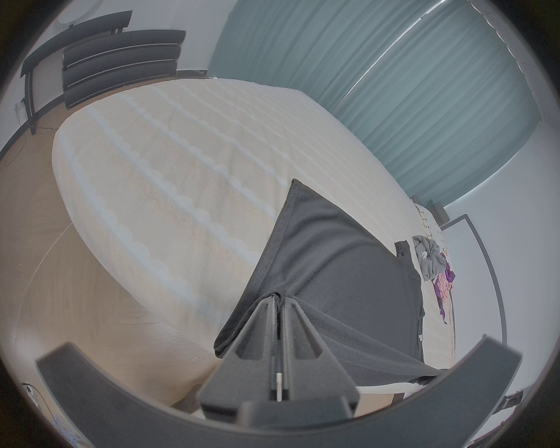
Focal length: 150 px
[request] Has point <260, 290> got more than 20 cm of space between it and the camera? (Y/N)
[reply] N
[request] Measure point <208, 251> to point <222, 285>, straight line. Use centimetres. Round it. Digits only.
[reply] 4
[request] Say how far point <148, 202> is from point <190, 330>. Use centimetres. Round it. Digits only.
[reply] 15
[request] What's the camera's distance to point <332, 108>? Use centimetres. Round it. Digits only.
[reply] 119
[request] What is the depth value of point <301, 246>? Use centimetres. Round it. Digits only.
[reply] 22
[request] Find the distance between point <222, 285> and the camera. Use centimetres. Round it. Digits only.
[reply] 15
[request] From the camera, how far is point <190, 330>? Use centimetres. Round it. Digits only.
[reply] 13
